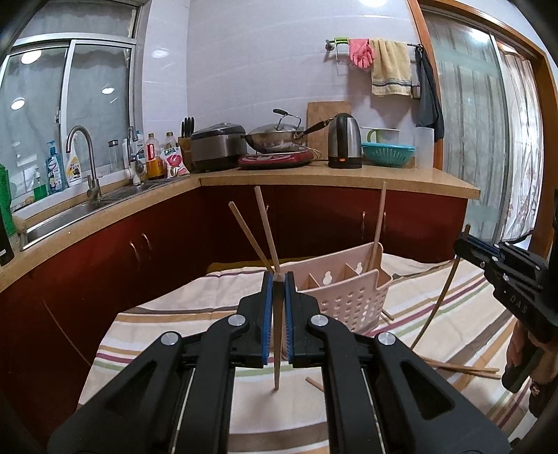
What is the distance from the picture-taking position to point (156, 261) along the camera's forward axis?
26.91 inches

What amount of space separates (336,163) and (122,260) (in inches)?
33.61

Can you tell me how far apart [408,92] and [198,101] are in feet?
4.683

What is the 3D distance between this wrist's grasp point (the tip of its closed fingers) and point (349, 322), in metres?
0.213

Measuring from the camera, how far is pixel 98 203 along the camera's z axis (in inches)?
25.91

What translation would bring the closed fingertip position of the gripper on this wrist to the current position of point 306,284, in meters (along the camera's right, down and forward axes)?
(0.040, 0.051, 0.176)

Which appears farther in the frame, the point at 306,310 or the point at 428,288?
the point at 428,288

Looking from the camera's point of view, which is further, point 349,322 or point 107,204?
point 107,204

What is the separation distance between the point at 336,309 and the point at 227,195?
71.9cm

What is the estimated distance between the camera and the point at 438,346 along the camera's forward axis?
0.246 metres

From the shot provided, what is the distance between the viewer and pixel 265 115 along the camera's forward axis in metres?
1.236

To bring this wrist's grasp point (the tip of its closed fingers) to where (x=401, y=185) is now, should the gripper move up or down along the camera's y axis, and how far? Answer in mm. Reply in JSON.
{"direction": "up", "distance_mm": 164}

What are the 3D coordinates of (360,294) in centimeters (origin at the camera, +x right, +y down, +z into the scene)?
(11.0, 9.3, 26.5)

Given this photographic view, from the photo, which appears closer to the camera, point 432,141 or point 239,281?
point 239,281

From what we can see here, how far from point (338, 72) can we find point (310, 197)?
0.856 metres

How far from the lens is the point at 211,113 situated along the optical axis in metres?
1.355

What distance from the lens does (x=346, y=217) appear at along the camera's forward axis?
722 millimetres

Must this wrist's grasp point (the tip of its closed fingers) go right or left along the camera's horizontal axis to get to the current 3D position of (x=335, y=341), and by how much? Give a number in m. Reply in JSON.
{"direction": "right", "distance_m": 0.020}

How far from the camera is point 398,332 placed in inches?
11.85

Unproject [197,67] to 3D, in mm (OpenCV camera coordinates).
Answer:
(-626, -1223, 1242)

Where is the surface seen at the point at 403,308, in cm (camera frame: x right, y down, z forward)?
(24.8, 16.3, 35.3)

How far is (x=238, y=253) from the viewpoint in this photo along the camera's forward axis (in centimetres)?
97.2

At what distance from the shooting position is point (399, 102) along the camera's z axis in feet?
3.036

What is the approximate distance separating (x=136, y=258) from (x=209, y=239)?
0.415 m

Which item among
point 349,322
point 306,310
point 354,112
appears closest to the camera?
point 306,310

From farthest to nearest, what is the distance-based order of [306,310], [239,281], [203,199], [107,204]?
1. [203,199]
2. [107,204]
3. [239,281]
4. [306,310]

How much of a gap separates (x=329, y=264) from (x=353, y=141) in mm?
648
